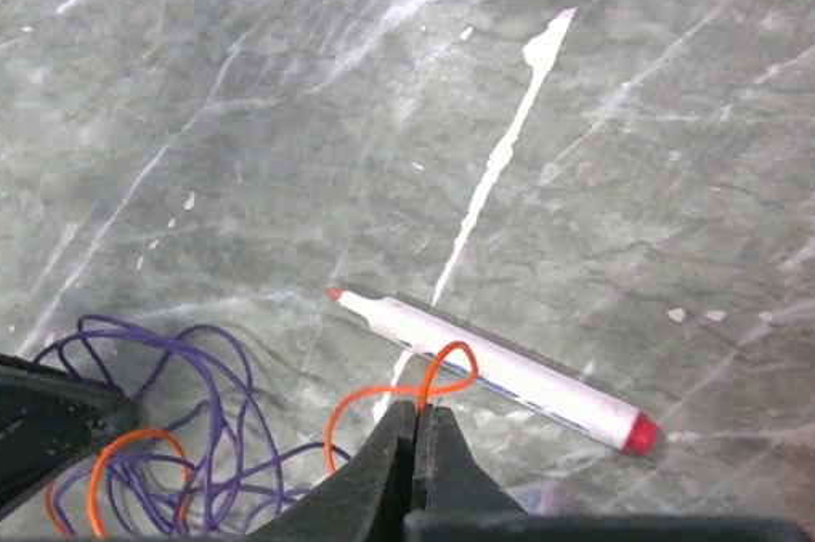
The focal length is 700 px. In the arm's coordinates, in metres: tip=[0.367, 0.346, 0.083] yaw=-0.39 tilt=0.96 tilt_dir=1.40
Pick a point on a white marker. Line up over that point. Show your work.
White marker: pixel (554, 395)
Where the gripper would land: (501, 409)
Gap right in the picture ≈ 0.019 m
Gap up in the picture ≈ 0.004 m
Picture right, in the arm's axes = (cos(yaw), sin(yaw)) = (cos(-0.39), sin(-0.39)) = (0.925, -0.380)
Picture up, in the arm's axes = (-sin(yaw), cos(yaw)) = (0.380, 0.925)
Move = gap right × picture right + gap up × picture up = 0.019 × (0.925, -0.380) + 0.004 × (0.380, 0.925) = (0.019, -0.004) m
Goal = tip + move = (0.367, 0.346) + (0.019, -0.004) = (0.386, 0.342) m
Distance to move = √(0.019² + (-0.004)²) = 0.019 m
Lined up before moving (within 0.02 m)? 0.019 < 0.02, so yes
